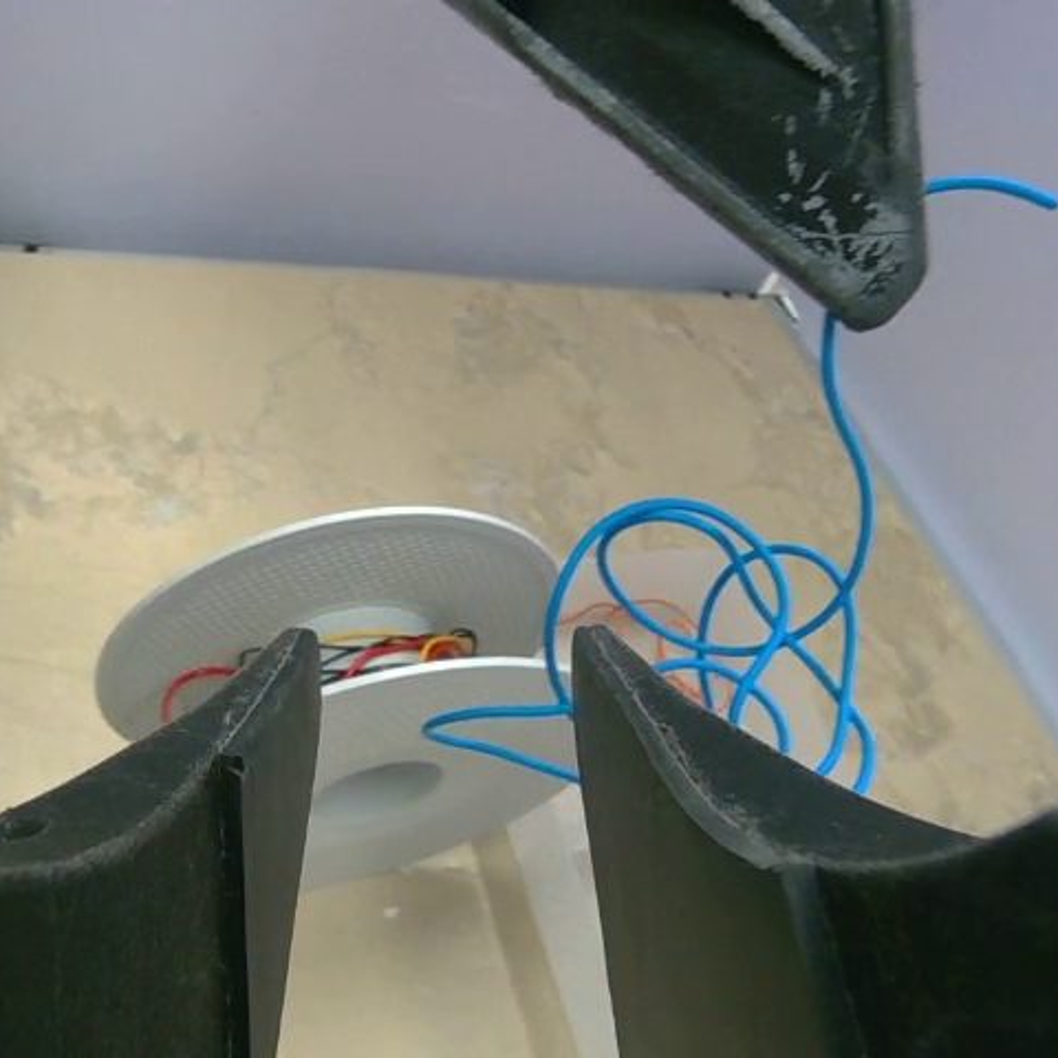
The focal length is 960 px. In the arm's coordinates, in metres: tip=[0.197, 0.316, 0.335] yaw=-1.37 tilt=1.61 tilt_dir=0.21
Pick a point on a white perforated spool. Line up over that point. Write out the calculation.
White perforated spool: pixel (446, 563)
Spot straight below the gripper: below the image
Gap right in the image ≈ 0.040 m
Gap up in the image ≈ 0.149 m
Image right, in the arm's axes = (cos(yaw), sin(yaw)) = (cos(-1.37), sin(-1.37)) = (0.199, -0.980)
Image up, in the arm's axes = (-sin(yaw), cos(yaw)) = (0.980, 0.199)
Move = gap right * image right + gap up * image up = 0.040 * (0.199, -0.980) + 0.149 * (0.980, 0.199) = (0.154, -0.010) m
Target = tip + move = (0.197, 0.316) + (0.154, -0.010) = (0.351, 0.306) m
Length of the move = sqrt(0.154^2 + (-0.010)^2) = 0.154 m
Lined up already (within 0.02 m)? 0.154 >= 0.02, so no
